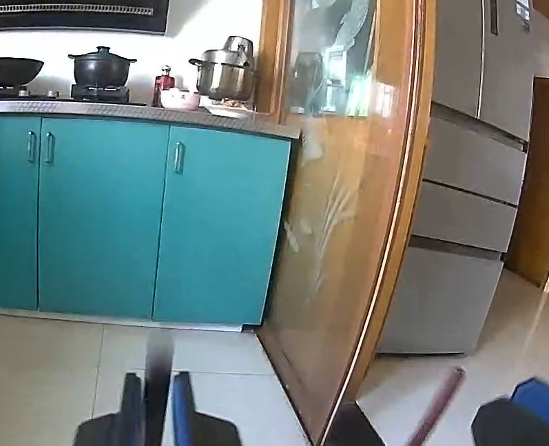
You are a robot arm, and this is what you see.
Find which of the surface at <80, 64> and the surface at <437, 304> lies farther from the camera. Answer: Comparing how far the surface at <80, 64> and the surface at <437, 304> are from the camera, the farther is the surface at <437, 304>.
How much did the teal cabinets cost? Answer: Can't tell from the photo.
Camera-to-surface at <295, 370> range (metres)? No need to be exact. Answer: From the viewpoint of this photo, the surface at <295, 370> is 1.3m away.
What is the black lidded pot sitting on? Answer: On the stove.
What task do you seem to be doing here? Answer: No clear task is visible; I seem to be facing or moving through a kitchen area.
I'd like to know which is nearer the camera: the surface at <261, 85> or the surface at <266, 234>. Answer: Looking at the surface at <261, 85> and the surface at <266, 234>, what sits nearer the lens is the surface at <266, 234>.
